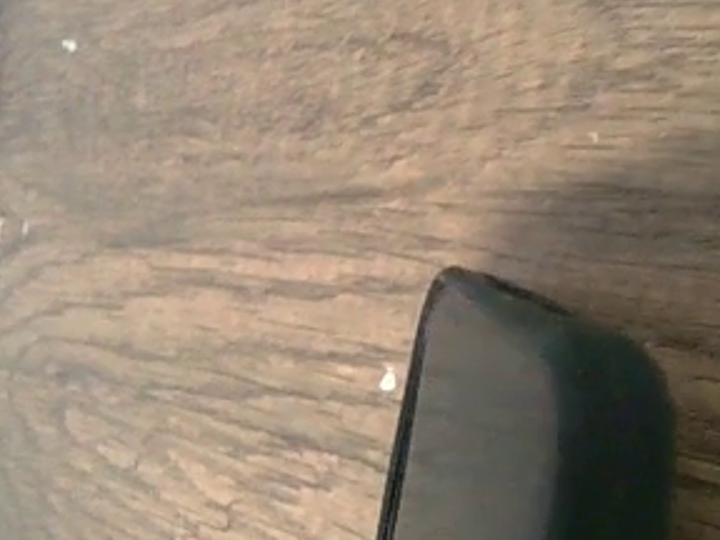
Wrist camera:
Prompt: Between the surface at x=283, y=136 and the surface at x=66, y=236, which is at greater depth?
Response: surface at x=66, y=236

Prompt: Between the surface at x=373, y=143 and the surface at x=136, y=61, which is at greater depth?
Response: surface at x=136, y=61

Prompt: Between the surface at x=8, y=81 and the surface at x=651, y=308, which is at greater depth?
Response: surface at x=8, y=81

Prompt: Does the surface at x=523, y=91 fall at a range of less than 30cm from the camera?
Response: Yep

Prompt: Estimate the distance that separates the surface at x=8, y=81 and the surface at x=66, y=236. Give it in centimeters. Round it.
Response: 7

